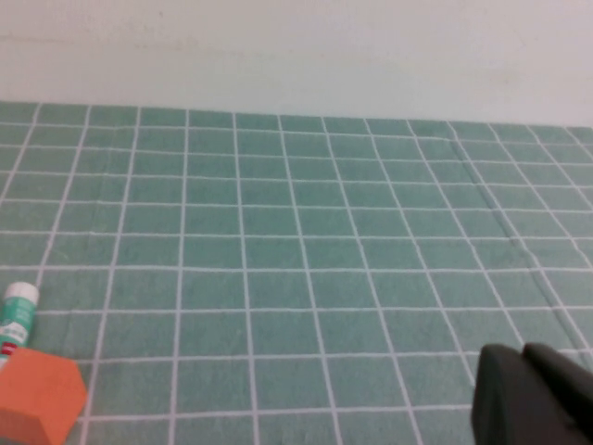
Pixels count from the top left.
**Distance, point (223, 430) to point (452, 338) in millimeters?**
178

**Distance, point (324, 209) to point (554, 89) in millimeters?**
347

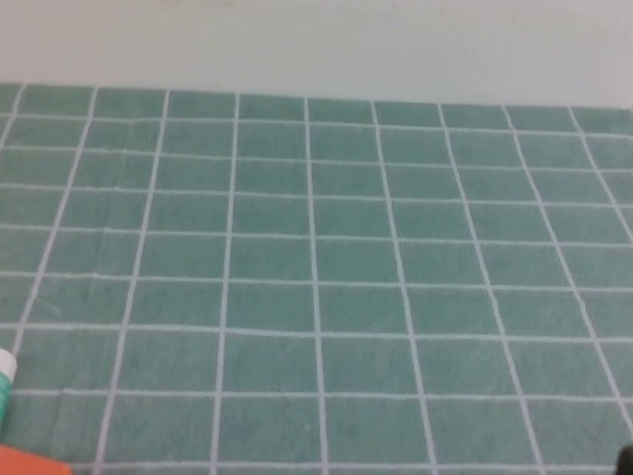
**Distance, point (352, 461) to point (104, 419) in millimeters?**
114

**Distance, point (295, 249) to point (174, 37) in millimeters?**
206

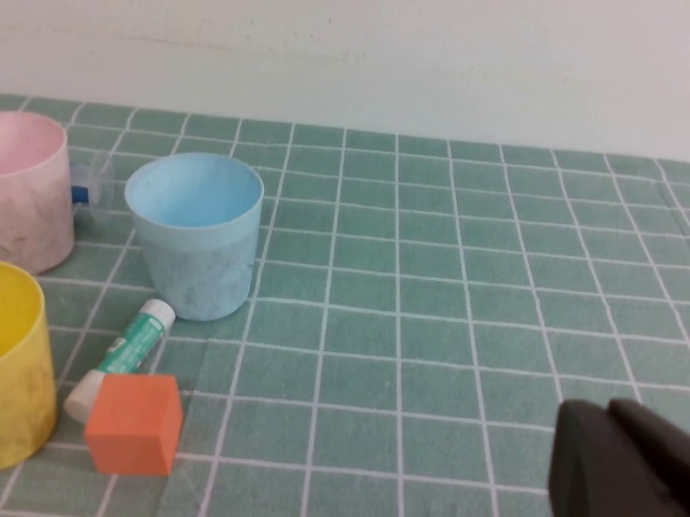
**Distance, point (643, 352) to point (656, 407) in millimeters?**
46

**Distance, point (179, 263) to point (27, 269) in millimeters?**
128

